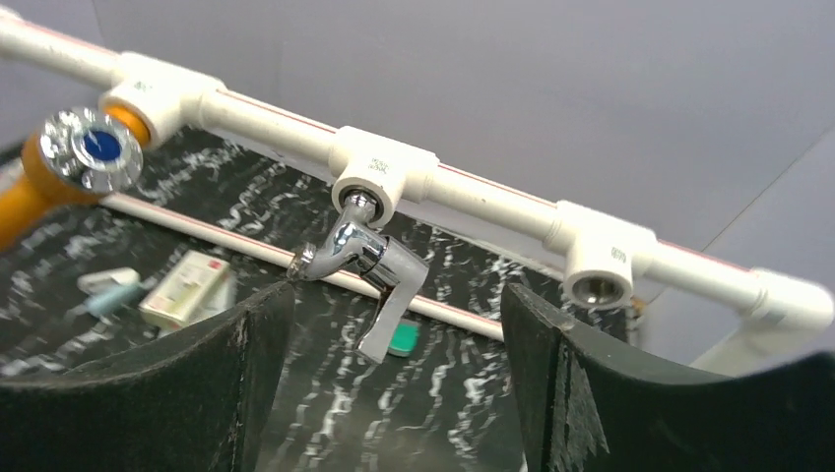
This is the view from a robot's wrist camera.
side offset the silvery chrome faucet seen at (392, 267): 5 mm to the left
